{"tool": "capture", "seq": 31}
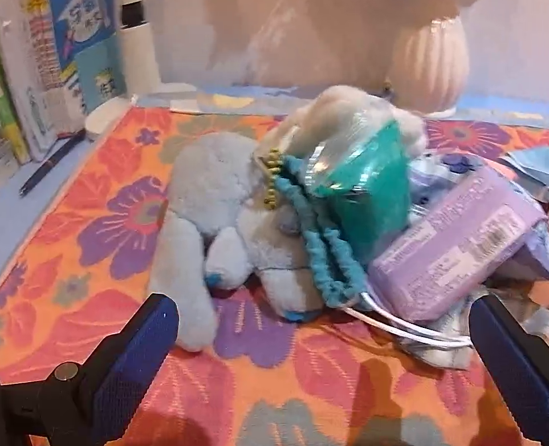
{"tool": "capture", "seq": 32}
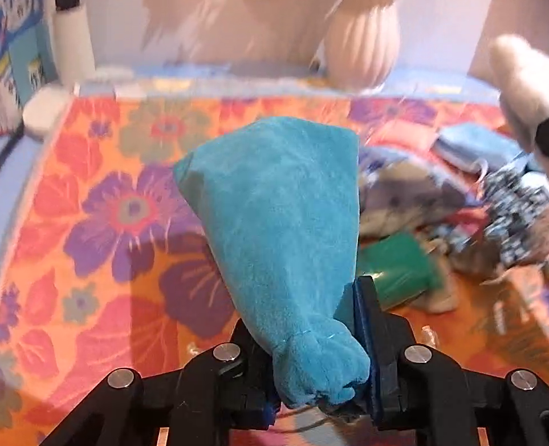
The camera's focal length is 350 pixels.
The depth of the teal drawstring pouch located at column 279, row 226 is 9.6 centimeters.
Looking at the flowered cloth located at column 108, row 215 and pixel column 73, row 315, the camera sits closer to pixel column 73, row 315.
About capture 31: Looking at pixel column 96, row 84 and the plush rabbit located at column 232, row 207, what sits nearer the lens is the plush rabbit located at column 232, row 207.
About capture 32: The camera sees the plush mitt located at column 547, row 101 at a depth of 10.2 centimeters.
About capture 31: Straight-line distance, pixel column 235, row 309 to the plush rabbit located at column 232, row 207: 5.4 centimeters.
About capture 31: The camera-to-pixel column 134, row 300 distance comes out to 18.9 centimeters.
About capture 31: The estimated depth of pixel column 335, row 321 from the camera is 17.0 centimeters.
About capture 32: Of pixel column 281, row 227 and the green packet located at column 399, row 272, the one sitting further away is the green packet located at column 399, row 272.
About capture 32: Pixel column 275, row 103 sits 35.7 centimeters from the camera.
